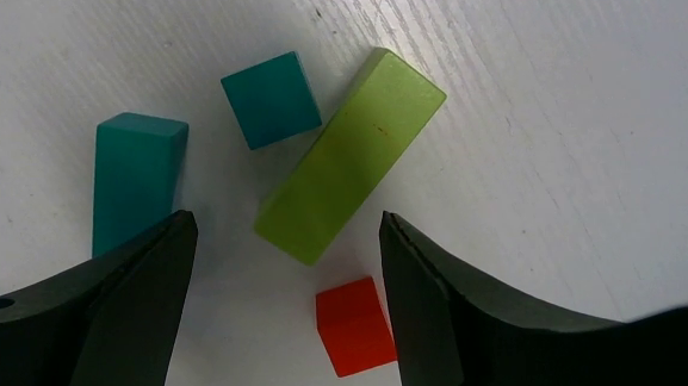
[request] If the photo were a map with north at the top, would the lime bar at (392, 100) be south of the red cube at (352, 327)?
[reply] no
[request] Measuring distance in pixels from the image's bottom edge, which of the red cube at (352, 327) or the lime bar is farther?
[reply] the lime bar
